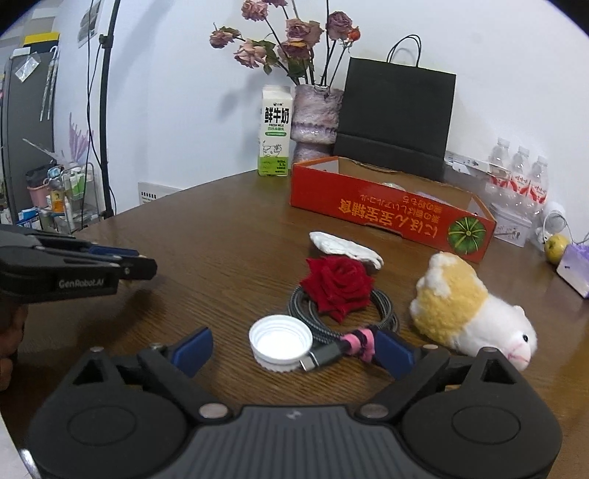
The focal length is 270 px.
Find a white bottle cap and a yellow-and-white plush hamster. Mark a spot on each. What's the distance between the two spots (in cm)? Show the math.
White bottle cap: at (281, 340), depth ≈ 17.3 cm
Yellow-and-white plush hamster: at (452, 310), depth ≈ 17.3 cm
Difference across the image ≈ 12.5 cm
Depth difference = 17.3 - 17.3 = 0.0 cm
Total distance = √(difference across the image² + depth difference²) = √(12.5² + 0.0²) = 12.5 cm
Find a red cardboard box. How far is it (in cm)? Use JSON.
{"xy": [442, 217], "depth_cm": 34.5}
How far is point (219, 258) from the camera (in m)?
0.286
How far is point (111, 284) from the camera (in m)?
0.144
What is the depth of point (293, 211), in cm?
43.7
